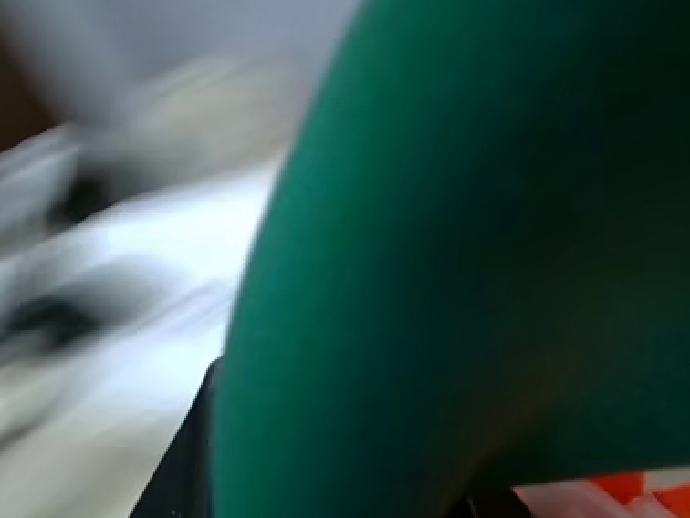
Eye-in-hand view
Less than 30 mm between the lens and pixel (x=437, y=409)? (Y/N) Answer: N
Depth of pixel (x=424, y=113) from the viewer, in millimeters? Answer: Close to 51 mm.
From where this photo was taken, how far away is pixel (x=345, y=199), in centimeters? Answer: I'd say 5.2 cm.
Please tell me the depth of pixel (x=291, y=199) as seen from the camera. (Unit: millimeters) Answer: About 56 mm.
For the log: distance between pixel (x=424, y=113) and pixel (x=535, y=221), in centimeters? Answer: roughly 1.2 cm
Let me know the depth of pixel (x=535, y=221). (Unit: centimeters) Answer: Roughly 5.6 cm.
